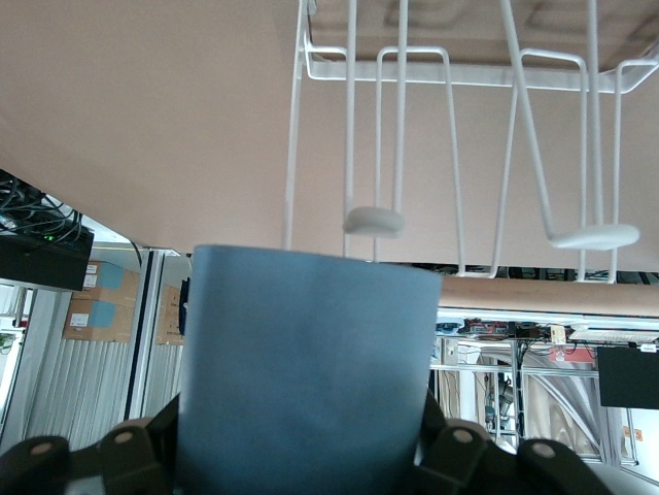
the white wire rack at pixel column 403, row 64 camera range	250 mm
